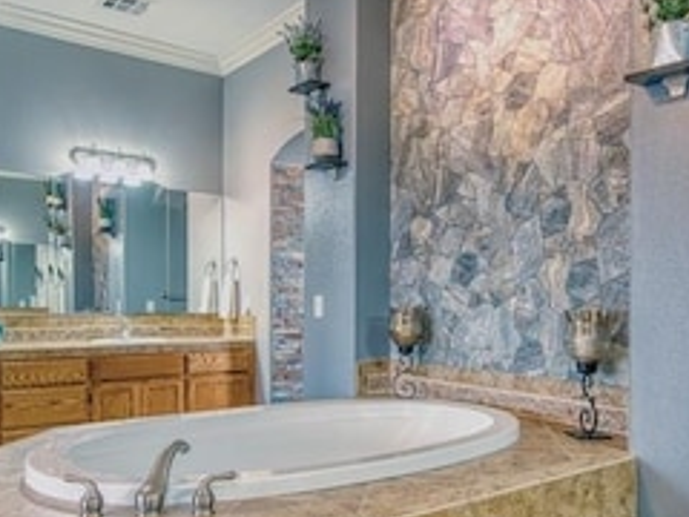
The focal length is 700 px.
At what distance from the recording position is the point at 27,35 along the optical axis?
4665mm

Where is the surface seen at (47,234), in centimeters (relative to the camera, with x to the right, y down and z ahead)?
(-197, -14, 469)

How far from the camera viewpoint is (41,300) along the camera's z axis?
4.66 metres

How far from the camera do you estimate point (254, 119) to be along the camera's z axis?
5.13 metres

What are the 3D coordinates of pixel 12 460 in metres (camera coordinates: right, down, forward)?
(-0.99, 0.61, 2.07)

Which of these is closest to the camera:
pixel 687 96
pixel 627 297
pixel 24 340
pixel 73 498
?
pixel 73 498

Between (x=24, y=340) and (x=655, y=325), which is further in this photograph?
(x=24, y=340)

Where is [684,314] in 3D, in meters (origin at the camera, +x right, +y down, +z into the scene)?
(1.06, 0.18, 2.15)

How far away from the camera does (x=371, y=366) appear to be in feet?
11.6

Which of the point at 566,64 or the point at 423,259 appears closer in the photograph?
the point at 566,64

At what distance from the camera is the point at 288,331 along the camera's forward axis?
4882 millimetres

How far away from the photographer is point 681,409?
2.14 m

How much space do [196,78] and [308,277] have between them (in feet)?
7.47

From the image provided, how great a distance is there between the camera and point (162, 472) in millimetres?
1609

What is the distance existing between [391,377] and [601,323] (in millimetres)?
1235

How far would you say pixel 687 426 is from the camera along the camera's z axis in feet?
6.95

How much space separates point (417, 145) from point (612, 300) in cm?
132

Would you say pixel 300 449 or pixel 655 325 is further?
pixel 300 449

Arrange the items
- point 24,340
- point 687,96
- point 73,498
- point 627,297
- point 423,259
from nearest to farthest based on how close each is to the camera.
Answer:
1. point 73,498
2. point 687,96
3. point 627,297
4. point 423,259
5. point 24,340

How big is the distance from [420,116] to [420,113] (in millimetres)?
15

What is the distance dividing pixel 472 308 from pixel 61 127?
3.13m

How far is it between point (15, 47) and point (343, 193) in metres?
2.53

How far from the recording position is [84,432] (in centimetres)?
229
